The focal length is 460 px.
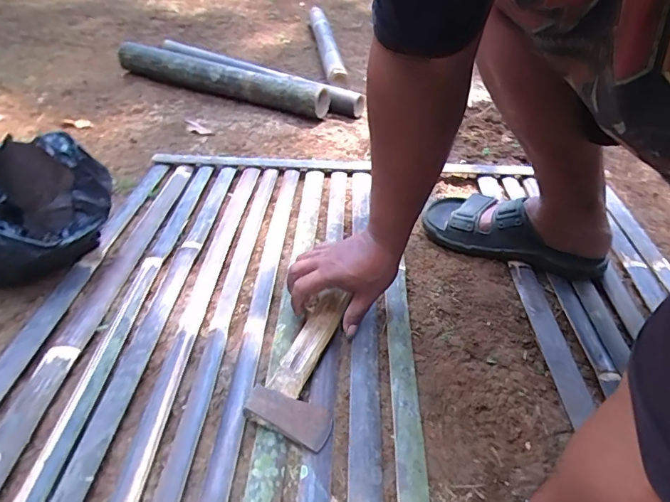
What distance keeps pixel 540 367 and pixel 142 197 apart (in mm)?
690

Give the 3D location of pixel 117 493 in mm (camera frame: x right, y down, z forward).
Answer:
(-195, 219, 428)

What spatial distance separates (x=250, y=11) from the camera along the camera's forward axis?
1.83 meters

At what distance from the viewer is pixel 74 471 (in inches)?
17.36

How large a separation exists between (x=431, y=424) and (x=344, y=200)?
43.4cm

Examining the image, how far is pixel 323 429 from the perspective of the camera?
0.47 m

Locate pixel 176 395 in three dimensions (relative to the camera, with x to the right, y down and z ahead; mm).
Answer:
(-169, 156, 508)

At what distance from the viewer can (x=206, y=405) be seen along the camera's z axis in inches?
19.57

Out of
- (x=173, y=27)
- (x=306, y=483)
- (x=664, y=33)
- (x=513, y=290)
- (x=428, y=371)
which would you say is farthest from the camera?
(x=173, y=27)

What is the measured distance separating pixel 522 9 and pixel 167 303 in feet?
1.72

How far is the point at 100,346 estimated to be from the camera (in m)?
0.55

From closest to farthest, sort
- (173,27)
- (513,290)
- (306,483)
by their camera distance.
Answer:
(306,483)
(513,290)
(173,27)

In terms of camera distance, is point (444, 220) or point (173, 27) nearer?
point (444, 220)

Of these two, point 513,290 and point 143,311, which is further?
point 513,290

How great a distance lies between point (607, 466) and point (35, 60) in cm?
168.1

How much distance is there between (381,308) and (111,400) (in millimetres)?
328

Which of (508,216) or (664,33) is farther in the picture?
(508,216)

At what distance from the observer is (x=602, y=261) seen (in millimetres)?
658

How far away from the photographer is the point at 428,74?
0.40 metres

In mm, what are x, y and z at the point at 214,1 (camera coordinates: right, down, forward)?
(-477, -1000, 1877)

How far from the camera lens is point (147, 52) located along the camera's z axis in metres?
1.22

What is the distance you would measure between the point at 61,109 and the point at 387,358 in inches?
38.85

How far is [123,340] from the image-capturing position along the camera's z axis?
0.56 meters
